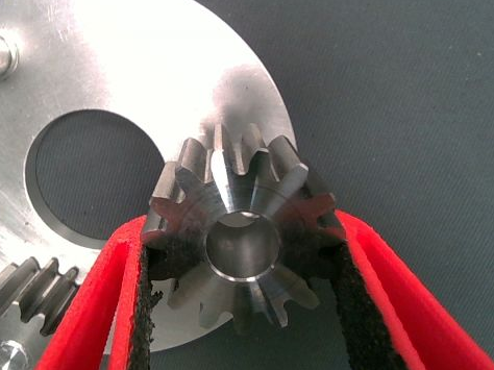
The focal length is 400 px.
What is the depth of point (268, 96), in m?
0.129
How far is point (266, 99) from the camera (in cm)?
12.9
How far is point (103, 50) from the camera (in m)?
0.130
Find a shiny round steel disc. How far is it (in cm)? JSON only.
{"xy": [113, 43], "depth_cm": 12.9}
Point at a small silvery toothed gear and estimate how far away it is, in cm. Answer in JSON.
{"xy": [243, 226], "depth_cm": 9.0}
